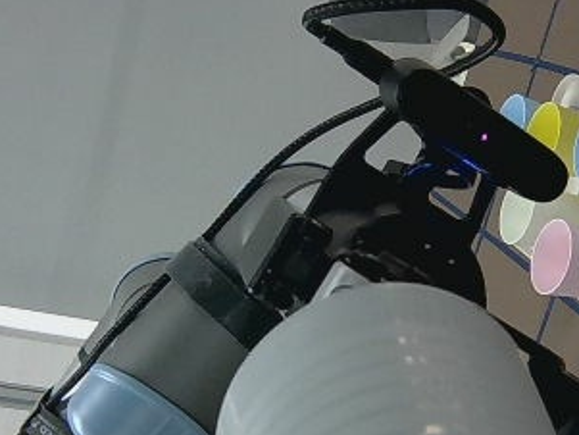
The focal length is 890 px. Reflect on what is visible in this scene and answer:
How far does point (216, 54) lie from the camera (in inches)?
91.71

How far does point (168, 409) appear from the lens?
1.479 feet

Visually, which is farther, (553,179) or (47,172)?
(47,172)

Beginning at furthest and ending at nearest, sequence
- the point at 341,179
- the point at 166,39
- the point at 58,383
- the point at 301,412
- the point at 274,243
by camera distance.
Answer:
the point at 166,39 → the point at 58,383 → the point at 341,179 → the point at 274,243 → the point at 301,412

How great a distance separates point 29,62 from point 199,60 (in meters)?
0.412

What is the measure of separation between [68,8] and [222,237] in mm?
1941

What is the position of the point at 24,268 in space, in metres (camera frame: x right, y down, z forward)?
(-0.700, 0.137, 2.440)

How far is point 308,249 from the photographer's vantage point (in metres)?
0.285

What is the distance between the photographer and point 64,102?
2.327 meters

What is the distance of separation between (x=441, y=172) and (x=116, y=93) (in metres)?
2.051

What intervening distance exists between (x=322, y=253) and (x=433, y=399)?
125 mm

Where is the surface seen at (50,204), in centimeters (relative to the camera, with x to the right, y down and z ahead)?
(-61.7, -3.1, 239.6)

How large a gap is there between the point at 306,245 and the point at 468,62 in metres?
0.161

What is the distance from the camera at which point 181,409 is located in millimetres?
452

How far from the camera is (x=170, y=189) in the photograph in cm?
241.6

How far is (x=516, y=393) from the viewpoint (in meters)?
0.175

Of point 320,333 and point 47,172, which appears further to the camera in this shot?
point 47,172

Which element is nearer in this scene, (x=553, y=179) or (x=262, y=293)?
(x=262, y=293)

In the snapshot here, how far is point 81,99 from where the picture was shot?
2.329 meters

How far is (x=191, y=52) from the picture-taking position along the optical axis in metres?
2.321

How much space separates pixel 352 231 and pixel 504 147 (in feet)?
0.322

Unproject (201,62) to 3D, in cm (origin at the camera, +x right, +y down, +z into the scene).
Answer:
(-22.3, -39.4, 233.0)

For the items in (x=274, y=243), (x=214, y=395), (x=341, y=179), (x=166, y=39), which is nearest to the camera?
(x=274, y=243)
